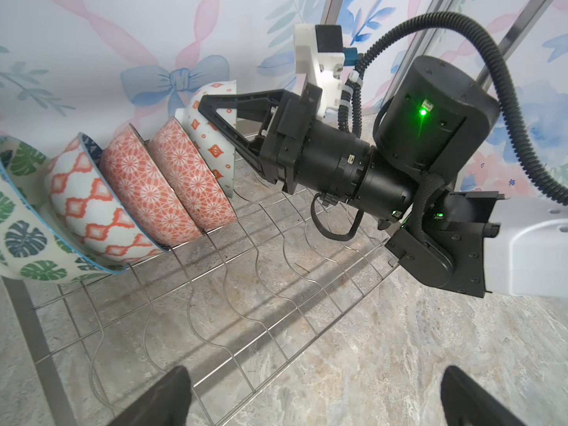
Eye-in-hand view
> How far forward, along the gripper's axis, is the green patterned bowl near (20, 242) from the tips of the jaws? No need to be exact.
roughly 4in
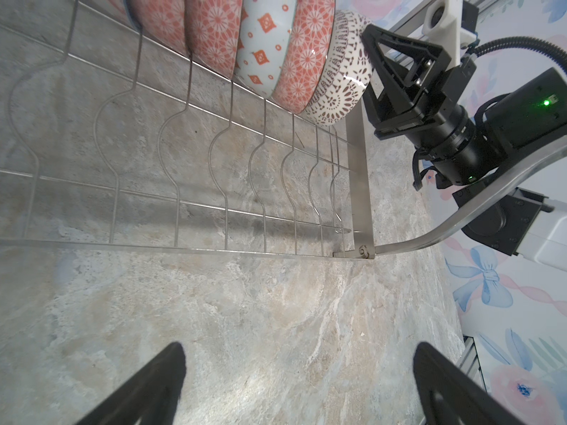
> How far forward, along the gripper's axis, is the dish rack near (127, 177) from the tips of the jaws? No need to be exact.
roughly 5in
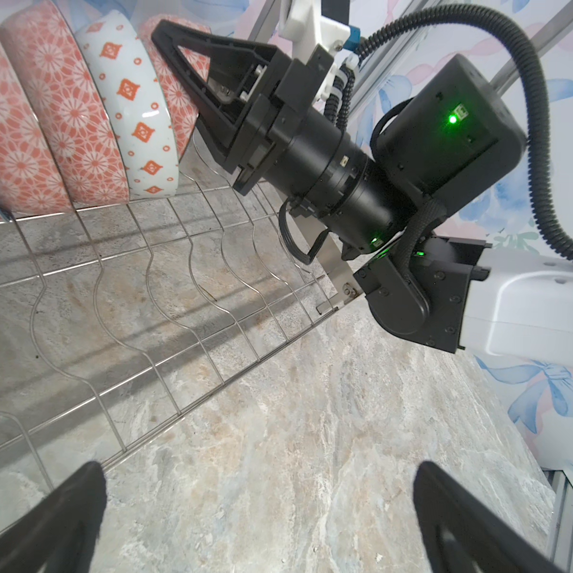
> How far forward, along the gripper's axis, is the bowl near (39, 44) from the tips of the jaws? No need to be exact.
roughly 6in
